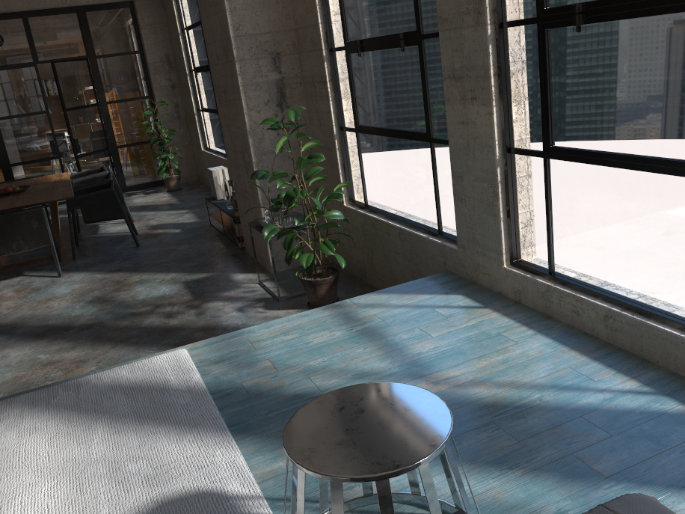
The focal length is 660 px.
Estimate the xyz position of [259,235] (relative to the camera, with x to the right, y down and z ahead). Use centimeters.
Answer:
(-77, -20, 624)

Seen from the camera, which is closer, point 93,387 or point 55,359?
point 93,387

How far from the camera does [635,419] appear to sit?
95.0 inches

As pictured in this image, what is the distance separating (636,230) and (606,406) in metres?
0.77

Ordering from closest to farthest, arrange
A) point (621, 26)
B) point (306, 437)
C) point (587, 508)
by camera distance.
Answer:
point (306, 437) < point (587, 508) < point (621, 26)

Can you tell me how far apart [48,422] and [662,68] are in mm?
2958

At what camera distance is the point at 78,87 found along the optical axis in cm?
1090

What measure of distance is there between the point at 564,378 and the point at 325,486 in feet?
4.01

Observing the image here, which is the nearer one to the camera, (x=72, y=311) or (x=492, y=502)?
(x=492, y=502)

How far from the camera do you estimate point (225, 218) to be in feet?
26.5

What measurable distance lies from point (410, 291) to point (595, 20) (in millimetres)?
1835

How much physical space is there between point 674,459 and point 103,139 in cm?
1092

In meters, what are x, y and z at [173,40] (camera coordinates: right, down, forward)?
(-2.78, -3.57, 10.95)

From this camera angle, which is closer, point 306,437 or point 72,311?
point 306,437

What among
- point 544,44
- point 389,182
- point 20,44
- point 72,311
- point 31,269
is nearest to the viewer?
point 544,44

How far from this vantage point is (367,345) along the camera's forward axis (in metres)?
3.33

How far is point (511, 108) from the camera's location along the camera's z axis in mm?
3369

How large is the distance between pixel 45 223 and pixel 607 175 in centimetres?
587

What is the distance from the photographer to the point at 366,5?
180 inches

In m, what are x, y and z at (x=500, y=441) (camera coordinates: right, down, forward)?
(0.57, 0.67, 2.40)

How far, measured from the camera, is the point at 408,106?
4.35 metres

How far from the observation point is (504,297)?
3677mm

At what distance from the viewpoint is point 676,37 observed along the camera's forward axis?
2390mm
